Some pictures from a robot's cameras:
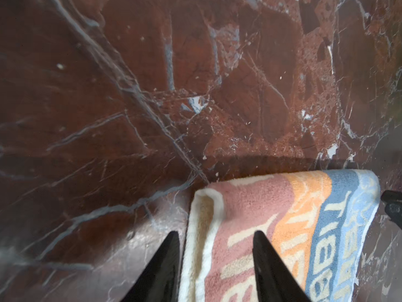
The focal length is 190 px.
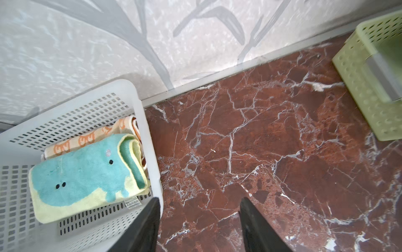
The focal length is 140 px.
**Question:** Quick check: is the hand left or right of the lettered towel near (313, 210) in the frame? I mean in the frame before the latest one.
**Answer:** left

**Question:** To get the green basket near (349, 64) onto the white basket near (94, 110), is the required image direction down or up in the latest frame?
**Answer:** down

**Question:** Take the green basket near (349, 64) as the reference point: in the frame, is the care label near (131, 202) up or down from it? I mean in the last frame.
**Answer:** down

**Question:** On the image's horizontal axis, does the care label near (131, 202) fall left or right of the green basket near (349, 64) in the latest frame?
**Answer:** left

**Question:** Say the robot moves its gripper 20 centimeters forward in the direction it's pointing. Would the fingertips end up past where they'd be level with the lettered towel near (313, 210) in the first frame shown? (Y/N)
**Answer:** Y

